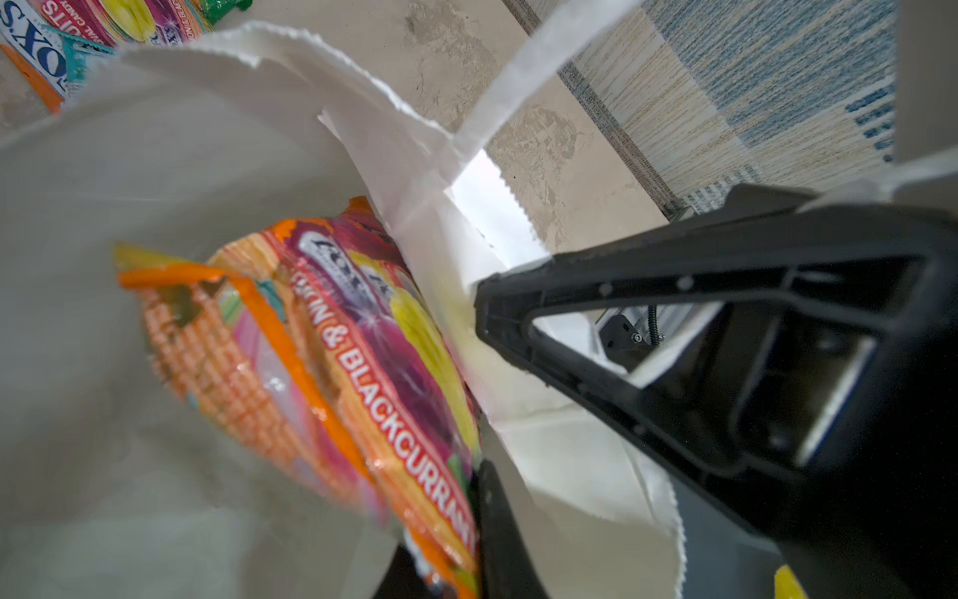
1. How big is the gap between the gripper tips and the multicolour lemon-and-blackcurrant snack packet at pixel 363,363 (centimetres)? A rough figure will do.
5
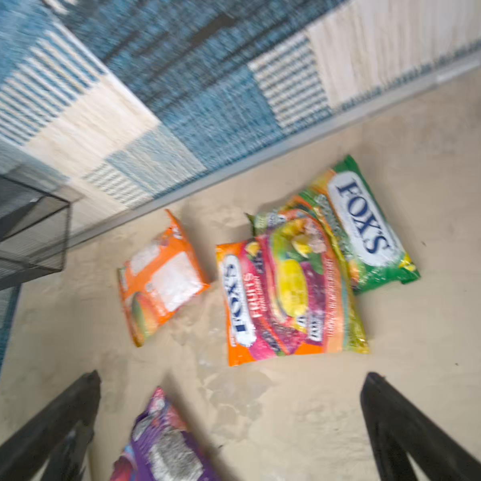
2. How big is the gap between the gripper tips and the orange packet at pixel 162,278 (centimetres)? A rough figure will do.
30
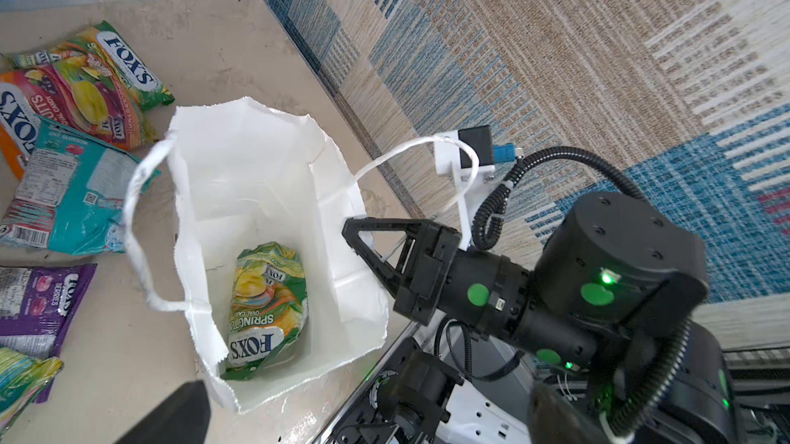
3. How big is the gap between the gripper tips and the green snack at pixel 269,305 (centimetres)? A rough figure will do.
34
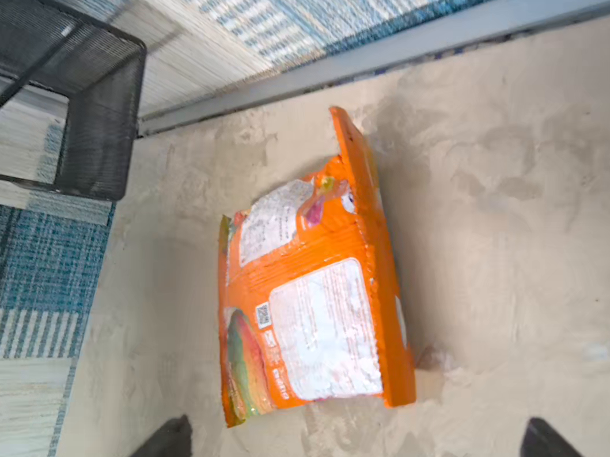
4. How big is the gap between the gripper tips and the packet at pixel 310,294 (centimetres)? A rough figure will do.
10
